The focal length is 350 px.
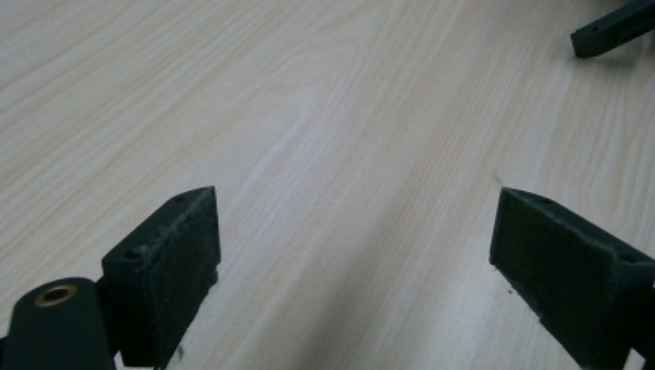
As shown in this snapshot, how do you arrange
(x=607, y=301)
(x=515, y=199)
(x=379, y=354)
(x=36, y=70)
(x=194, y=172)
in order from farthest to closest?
(x=36, y=70), (x=194, y=172), (x=379, y=354), (x=515, y=199), (x=607, y=301)

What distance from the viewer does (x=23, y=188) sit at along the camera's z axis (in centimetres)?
15.9

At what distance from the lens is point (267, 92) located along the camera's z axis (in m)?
0.196

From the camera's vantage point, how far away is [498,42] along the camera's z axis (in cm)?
23.1

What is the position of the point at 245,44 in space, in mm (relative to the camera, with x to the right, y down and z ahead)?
(-50, -86, 212)

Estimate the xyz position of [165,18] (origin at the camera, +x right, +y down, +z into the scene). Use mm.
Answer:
(-102, -105, 218)

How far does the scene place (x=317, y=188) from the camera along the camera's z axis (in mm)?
170

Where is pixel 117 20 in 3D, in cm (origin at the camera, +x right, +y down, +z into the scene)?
(-13.0, -10.2, 21.5)

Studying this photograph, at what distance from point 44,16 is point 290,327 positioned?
237 mm

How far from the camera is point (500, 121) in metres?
0.199

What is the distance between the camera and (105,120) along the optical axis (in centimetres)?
17.9

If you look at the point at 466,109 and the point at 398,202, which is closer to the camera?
the point at 398,202

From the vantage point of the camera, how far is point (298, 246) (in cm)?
15.6

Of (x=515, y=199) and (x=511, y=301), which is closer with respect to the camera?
(x=515, y=199)

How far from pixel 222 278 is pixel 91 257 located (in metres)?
0.056

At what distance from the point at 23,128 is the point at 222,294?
13.5 centimetres

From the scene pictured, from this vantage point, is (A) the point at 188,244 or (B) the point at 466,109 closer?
(A) the point at 188,244

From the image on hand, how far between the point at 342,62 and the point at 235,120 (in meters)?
0.074

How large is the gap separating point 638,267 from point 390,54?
7.23 inches

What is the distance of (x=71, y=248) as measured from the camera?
14.8 cm

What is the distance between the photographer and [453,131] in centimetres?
19.3

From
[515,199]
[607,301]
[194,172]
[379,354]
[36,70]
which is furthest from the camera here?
[36,70]

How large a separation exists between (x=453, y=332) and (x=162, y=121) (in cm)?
17.0
